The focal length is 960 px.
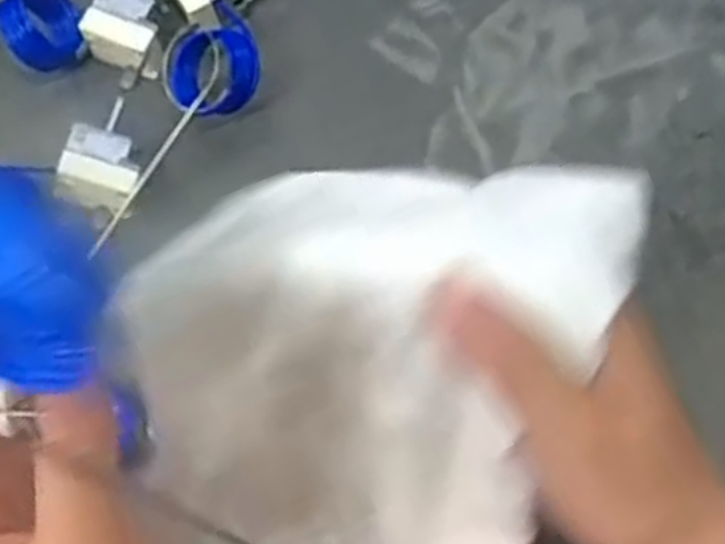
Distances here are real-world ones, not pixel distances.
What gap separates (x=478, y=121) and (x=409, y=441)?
242mm

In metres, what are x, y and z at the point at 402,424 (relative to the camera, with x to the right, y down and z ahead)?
(0.012, 0.046, 0.284)

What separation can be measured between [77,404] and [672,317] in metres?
0.30

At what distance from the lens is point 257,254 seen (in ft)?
0.89

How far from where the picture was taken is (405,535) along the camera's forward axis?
11.76 inches

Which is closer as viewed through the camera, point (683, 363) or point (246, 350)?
point (246, 350)

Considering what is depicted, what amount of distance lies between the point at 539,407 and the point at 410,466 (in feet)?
0.18

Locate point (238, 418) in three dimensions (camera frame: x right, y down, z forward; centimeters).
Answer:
(-3.9, 4.6, 30.1)

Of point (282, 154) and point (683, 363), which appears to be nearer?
point (683, 363)

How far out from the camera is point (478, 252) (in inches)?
9.90

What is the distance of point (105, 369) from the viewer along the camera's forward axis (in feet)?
0.77

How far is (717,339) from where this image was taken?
1.455ft

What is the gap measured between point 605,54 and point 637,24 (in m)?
0.02

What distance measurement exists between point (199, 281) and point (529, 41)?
283mm

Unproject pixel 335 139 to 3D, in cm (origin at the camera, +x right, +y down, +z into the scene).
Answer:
(-1.3, -6.6, 49.5)

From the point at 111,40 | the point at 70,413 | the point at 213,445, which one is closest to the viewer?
the point at 70,413

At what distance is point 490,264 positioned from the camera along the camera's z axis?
25.0cm

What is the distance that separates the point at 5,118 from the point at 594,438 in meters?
0.37

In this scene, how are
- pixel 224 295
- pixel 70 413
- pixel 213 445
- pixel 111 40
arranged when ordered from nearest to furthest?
pixel 70 413 < pixel 224 295 < pixel 213 445 < pixel 111 40

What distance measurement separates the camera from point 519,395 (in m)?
0.26

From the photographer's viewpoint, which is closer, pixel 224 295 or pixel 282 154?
pixel 224 295

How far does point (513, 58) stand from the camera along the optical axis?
496 millimetres

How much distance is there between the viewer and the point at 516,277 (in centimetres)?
24.8
